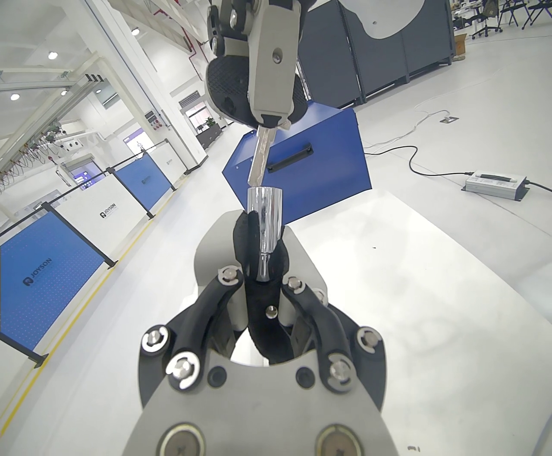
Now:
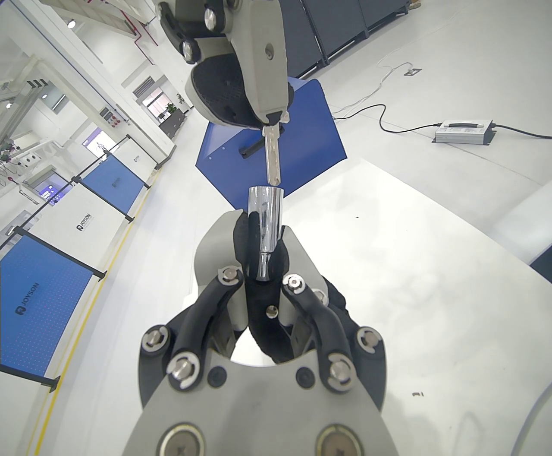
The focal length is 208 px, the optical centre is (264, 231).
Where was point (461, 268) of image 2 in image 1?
[481, 318]
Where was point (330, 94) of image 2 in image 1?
[364, 129]
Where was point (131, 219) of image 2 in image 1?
[151, 216]
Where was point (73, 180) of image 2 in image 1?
[107, 170]
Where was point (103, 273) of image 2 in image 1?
[114, 263]
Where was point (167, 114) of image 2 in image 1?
[206, 126]
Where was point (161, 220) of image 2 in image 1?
[180, 222]
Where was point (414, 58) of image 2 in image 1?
[452, 107]
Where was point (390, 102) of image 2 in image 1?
[422, 145]
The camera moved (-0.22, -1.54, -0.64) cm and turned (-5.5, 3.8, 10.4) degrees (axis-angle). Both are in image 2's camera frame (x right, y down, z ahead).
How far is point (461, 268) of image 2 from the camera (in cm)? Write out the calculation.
In image 1: (481, 318)
Lens distortion: too large to triangulate
Depth by eye ≈ 28.1 cm
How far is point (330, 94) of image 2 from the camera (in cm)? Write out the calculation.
In image 1: (364, 129)
Lens distortion: small
Corrected for the turn = (364, 129) rotated by (5.5, -3.8, -10.4) degrees = (331, 90)
Shift in y = 90 − 94 = -4 px, too small to triangulate
Depth by eye ≈ 262.0 cm
